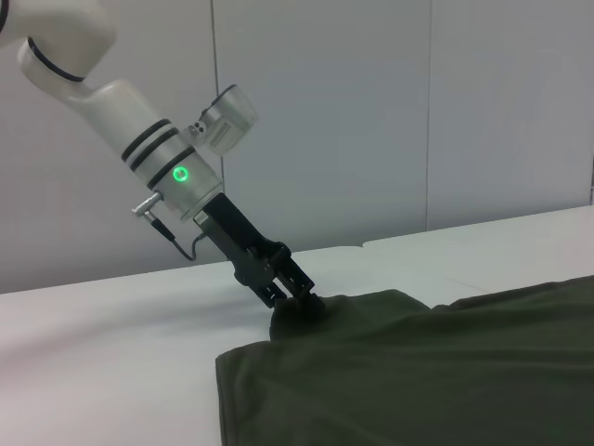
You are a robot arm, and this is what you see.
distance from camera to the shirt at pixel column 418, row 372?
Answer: ~459 mm
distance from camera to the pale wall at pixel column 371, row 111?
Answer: ~968 mm
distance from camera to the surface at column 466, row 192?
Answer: ~1079 mm
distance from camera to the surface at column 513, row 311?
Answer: ~583 mm
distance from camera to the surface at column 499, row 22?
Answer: ~1031 mm
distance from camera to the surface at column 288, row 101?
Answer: ~905 mm
